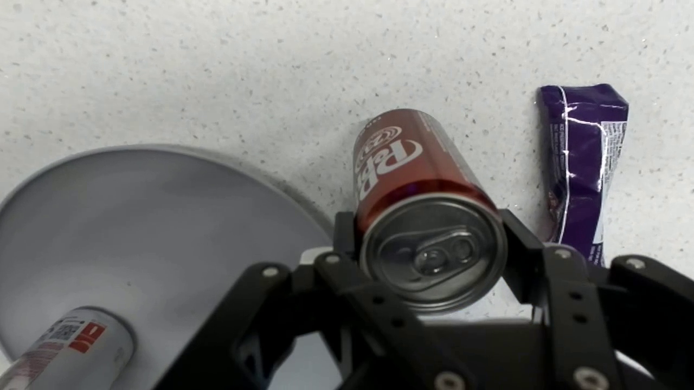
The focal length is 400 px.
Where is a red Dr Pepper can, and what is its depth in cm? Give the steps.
Pixel: (430, 226)
Edges: (360, 253), (474, 176)
Apparent span = √((474 − 360)² + (253 − 176)²) = 138 px
Actual span ≈ 5.3 cm
Depth = focal length × actual span ÷ apparent span = 400 × 5.3 ÷ 138 = 15.4 cm
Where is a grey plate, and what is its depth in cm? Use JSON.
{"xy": [138, 225], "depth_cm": 26.4}
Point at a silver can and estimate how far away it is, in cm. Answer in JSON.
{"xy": [76, 359], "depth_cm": 25.0}
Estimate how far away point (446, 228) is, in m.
0.14
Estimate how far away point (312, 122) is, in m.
0.24
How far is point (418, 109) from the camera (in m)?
0.24
